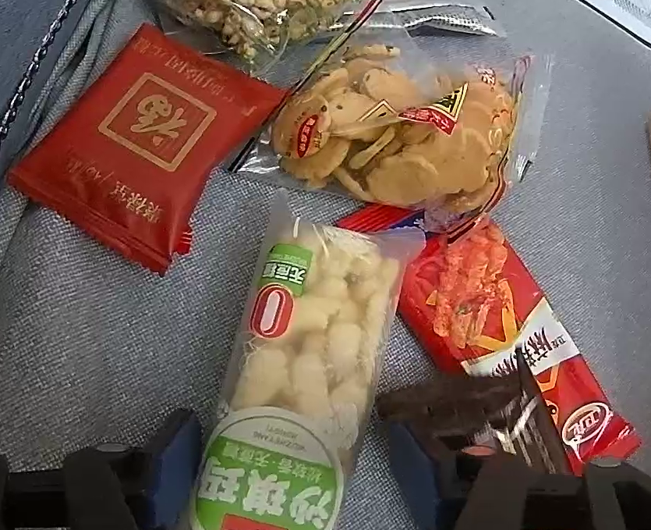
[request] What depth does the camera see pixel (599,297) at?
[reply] The estimated depth of pixel (599,297) from the camera is 24.6 cm.
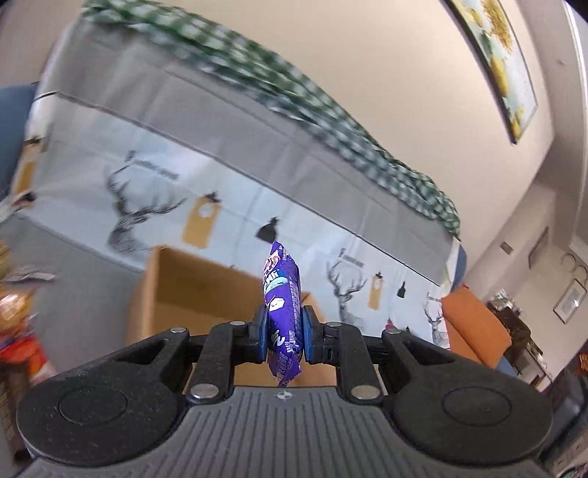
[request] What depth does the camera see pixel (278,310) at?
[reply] The estimated depth of pixel (278,310) from the camera is 13.4 cm.
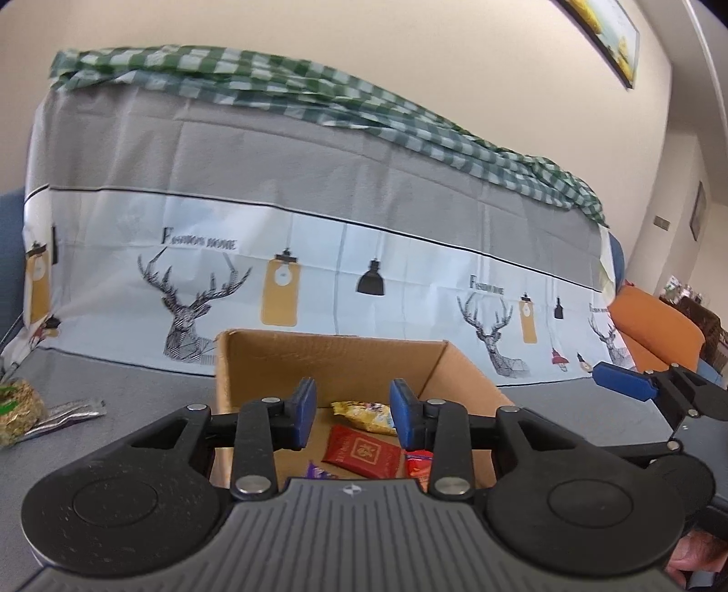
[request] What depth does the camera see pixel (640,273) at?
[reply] The estimated depth of pixel (640,273) from the camera is 162.5 cm.
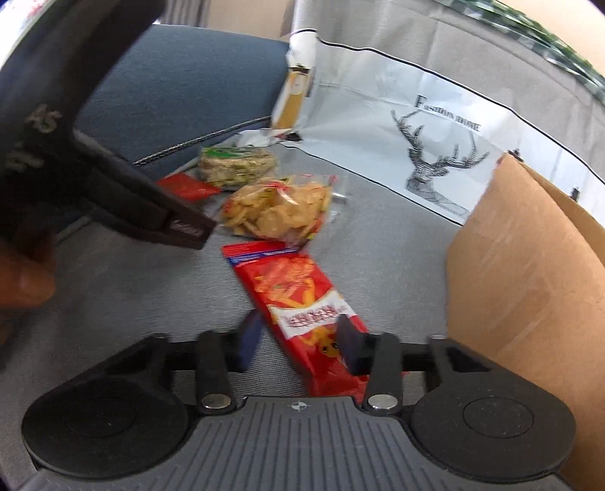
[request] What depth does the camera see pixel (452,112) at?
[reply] The estimated depth of pixel (452,112) from the camera is 40.9 cm.
